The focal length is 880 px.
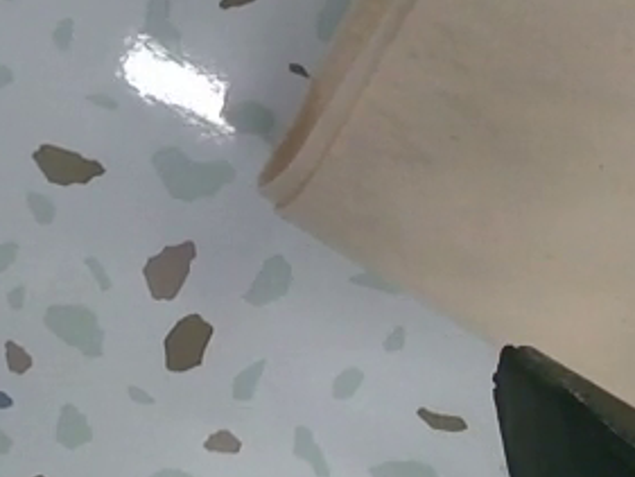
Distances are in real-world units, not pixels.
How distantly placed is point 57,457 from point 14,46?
5.07 inches

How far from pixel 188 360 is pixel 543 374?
5.69 inches

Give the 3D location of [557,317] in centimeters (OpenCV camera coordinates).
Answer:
(6.3, 2.1, 23.3)

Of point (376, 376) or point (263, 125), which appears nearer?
point (263, 125)

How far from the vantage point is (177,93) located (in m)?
0.224

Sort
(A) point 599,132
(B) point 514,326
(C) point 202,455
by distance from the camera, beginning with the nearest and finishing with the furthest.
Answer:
(A) point 599,132
(B) point 514,326
(C) point 202,455

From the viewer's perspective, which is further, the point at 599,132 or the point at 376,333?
the point at 376,333

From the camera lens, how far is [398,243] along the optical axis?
0.760ft

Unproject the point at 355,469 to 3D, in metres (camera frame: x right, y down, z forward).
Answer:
(0.011, 0.068, 0.261)

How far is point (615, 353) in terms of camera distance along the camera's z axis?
0.235m

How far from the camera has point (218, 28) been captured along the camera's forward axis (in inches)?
8.52

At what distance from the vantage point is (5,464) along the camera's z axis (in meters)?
0.279

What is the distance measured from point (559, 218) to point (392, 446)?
0.271 feet

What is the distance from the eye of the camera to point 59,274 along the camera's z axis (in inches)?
9.83

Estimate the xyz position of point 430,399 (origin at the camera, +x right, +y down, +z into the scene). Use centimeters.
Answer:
(3.1, 4.5, 24.8)

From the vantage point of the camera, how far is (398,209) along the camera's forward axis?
0.228 meters

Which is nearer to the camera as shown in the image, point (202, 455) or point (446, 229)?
point (446, 229)

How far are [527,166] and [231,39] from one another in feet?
0.261

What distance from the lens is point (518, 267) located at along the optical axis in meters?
0.229

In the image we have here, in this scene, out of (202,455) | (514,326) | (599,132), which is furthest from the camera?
(202,455)

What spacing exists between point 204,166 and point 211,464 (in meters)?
0.095

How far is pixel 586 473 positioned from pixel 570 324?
0.423ft

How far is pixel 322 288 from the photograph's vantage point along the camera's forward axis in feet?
0.787
